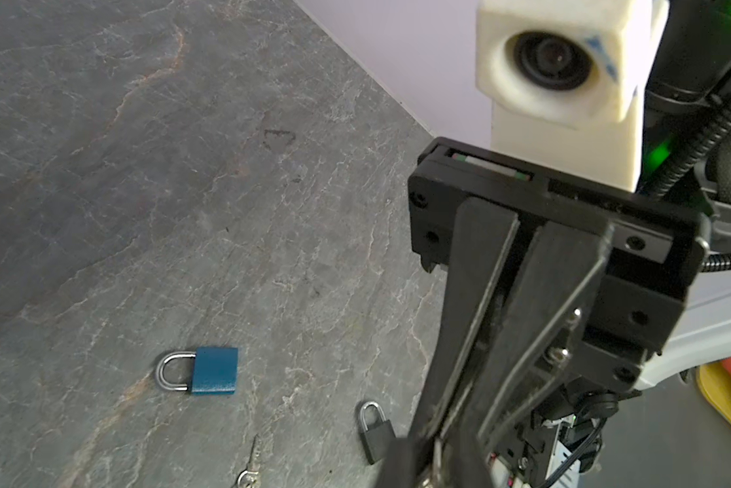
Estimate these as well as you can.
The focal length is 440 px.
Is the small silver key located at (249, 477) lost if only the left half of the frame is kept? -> no
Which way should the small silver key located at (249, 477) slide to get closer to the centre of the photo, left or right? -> right
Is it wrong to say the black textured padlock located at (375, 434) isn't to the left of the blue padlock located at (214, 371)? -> no
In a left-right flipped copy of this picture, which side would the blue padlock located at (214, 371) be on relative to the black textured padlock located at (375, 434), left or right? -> right
